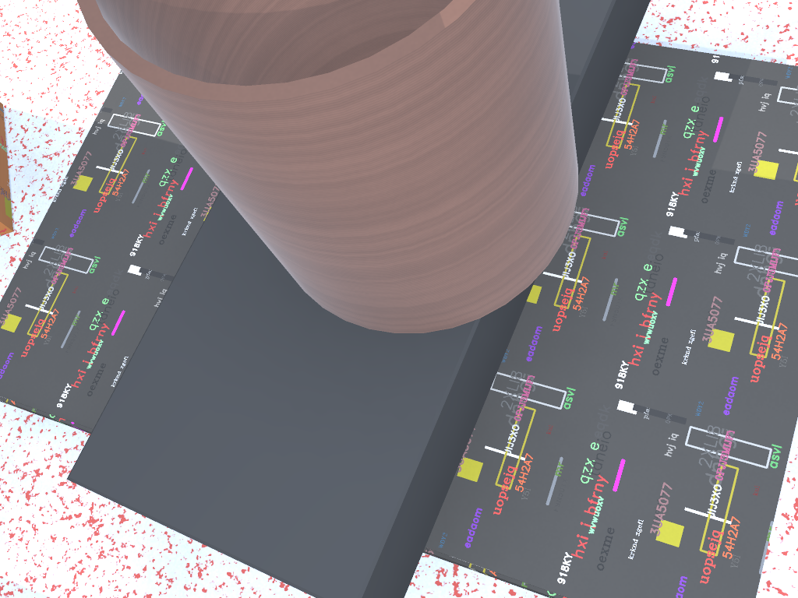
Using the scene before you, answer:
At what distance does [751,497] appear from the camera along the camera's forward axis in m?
0.234

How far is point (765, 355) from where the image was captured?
24.7 centimetres

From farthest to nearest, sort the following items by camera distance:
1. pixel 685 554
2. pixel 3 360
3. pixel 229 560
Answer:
1. pixel 3 360
2. pixel 229 560
3. pixel 685 554

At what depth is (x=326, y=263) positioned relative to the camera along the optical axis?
0.198 meters

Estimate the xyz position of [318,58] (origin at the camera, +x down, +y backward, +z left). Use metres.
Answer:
(-0.063, -0.245, 0.021)

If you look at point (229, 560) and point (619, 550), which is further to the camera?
point (229, 560)

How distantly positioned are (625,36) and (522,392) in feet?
0.367

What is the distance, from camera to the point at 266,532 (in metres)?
0.220

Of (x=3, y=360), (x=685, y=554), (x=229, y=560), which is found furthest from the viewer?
(x=3, y=360)

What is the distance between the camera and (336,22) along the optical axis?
0.781 ft

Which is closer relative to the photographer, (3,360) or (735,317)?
(735,317)

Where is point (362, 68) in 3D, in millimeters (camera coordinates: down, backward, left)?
(-34, -139, 5)

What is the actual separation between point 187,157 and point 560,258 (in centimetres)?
13.2

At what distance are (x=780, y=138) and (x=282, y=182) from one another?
0.169 metres

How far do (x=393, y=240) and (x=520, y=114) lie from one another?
1.37 inches

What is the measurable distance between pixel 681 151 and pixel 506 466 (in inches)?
4.20

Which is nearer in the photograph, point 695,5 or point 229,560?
point 229,560

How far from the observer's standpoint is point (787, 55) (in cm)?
29.0

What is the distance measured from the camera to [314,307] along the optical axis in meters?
0.240

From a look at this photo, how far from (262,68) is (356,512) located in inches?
4.35

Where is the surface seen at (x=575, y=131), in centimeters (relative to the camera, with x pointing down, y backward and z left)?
(-4.7, -25.9, -4.9)

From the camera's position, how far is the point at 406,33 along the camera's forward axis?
0.247 meters

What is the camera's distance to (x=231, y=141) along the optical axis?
155 mm
